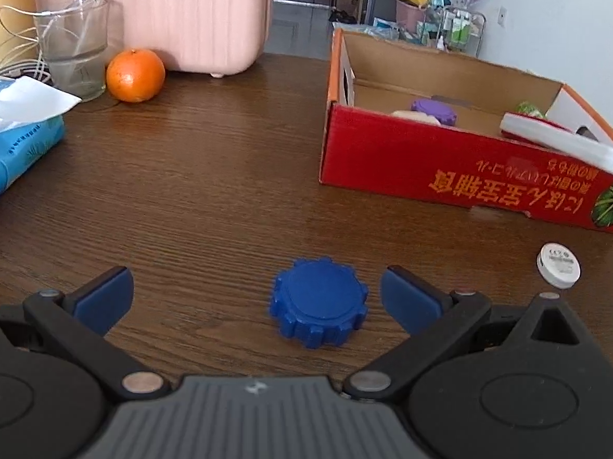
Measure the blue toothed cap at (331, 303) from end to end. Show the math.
True span ~ 5.2 cm
Edge pixels: (269, 303), (366, 303)
Apparent span = 366 - 269 = 97 px
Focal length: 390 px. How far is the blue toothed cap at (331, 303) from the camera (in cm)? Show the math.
Depth = focal length * true span / apparent span = 390 * 5.2 / 97 = 20.9 cm
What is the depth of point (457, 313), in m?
0.08
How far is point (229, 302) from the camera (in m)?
0.21
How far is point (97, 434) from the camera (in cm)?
4.5
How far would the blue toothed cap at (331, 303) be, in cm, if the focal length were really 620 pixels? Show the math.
Depth = focal length * true span / apparent span = 620 * 5.2 / 97 = 33.2 cm
